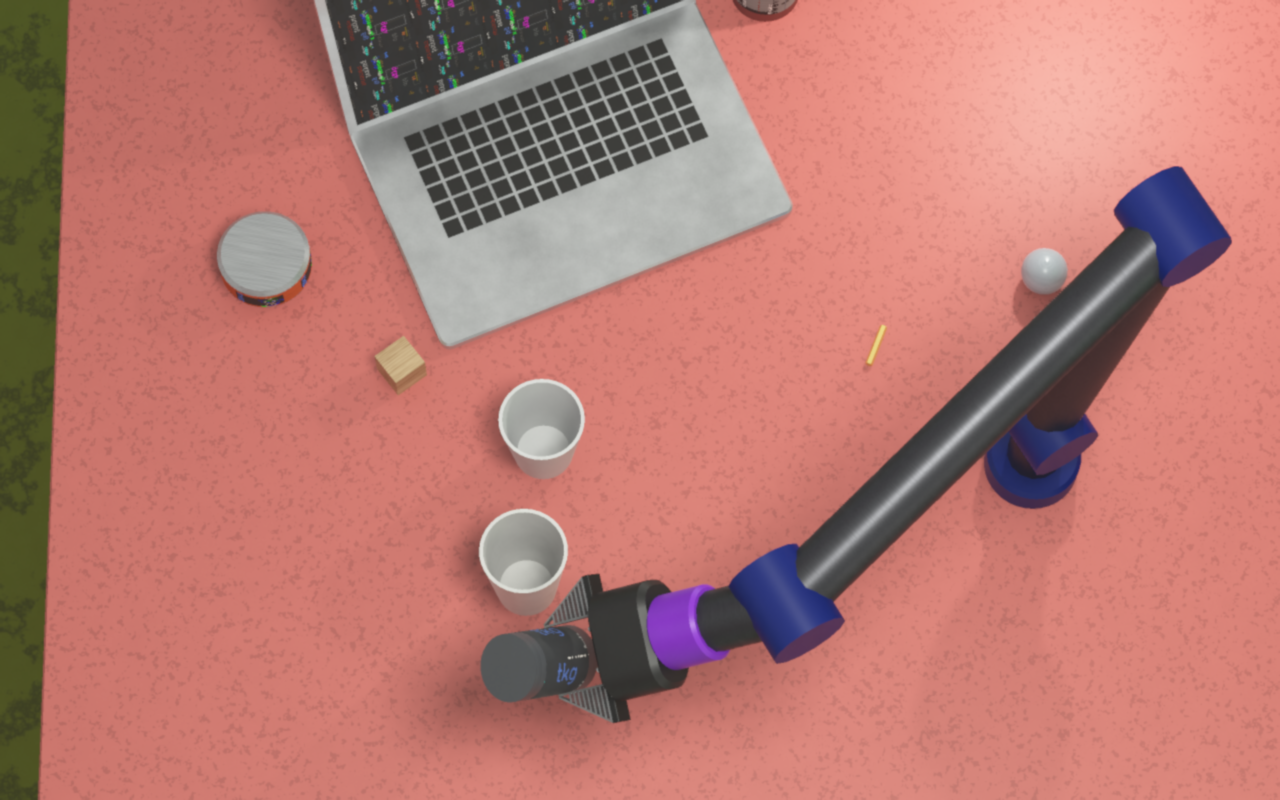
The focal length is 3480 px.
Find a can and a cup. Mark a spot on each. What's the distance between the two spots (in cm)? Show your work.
Can: at (264, 259), depth ≈ 318.6 cm
Cup: at (542, 426), depth ≈ 316.3 cm
Gap in the image plane ≈ 29.8 cm
Depth gap = 318.6 − 316.3 = 2.3 cm
Distance = √(gap in the image plane² + depth gap²) = √(29.8² + 2.3²) = 29.9 cm
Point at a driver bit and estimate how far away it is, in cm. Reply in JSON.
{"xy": [876, 345], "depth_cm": 319.0}
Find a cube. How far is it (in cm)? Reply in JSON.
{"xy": [400, 365], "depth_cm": 315.2}
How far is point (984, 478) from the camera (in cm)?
315.2
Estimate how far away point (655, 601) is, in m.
2.782
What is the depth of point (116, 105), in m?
3.277
